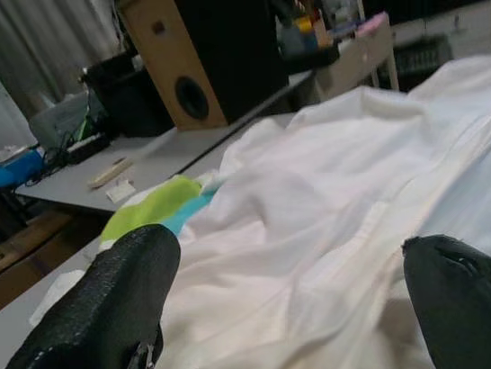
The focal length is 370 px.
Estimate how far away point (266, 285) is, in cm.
15.6
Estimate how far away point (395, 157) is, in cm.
16.4
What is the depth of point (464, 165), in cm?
14.1
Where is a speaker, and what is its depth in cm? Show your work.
Position in the image: (231, 76)
Opposite edges: (148, 69), (275, 36)
Size in pixels = √((275 − 148)² + (69 − 36)²) = 131 px
Physical size ≈ 33.6 cm
Distance from the camera = focal length × physical size ÷ size in pixels = 370 × 33.6 ÷ 131 = 94.9 cm
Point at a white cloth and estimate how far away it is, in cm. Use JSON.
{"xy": [289, 324], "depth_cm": 12.2}
